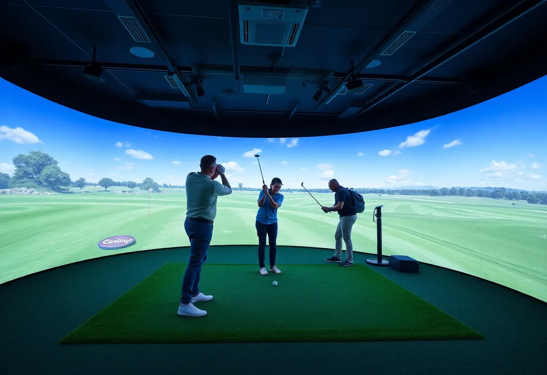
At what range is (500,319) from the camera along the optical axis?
2215 mm

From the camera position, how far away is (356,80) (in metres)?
3.21

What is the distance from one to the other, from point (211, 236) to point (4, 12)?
3288mm

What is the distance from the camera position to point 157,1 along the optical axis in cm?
218

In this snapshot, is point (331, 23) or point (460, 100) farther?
point (460, 100)

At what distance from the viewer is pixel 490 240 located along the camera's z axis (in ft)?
27.7

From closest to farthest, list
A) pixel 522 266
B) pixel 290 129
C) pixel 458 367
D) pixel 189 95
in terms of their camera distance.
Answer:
pixel 458 367 < pixel 189 95 < pixel 290 129 < pixel 522 266

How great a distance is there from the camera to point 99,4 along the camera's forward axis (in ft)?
7.24

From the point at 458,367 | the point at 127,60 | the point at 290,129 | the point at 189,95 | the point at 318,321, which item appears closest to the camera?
the point at 458,367

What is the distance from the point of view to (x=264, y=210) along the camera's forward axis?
132 inches

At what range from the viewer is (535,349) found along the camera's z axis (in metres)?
1.76

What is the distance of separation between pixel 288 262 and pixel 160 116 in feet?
13.8

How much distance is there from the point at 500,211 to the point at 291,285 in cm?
1245

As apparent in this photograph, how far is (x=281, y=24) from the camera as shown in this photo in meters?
2.18

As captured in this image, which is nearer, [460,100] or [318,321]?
[318,321]

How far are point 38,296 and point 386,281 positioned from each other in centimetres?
456

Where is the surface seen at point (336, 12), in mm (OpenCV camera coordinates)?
(674, -1872, 2293)

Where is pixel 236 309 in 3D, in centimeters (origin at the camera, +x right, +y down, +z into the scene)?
(-41, 134, 234)

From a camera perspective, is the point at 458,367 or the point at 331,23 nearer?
the point at 458,367

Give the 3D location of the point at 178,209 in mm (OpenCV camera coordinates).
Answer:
(-6939, 1632, 15648)

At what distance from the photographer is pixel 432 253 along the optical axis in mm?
8938

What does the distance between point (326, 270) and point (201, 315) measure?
2243 mm

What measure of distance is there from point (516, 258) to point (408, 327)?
802 centimetres
